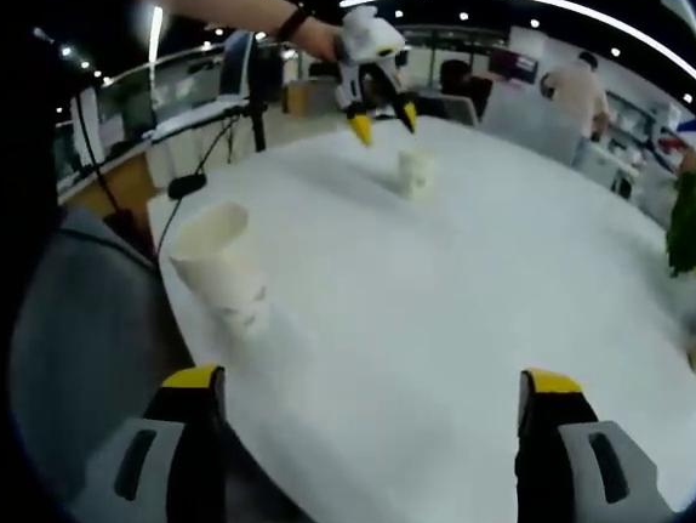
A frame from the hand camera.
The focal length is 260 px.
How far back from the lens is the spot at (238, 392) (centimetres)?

18.1 cm

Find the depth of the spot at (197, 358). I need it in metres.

0.203 m

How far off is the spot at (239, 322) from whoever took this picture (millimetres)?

207 mm

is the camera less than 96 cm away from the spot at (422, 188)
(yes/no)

yes

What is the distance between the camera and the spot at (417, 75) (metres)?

4.089 m

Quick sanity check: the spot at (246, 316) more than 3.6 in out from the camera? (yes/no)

yes

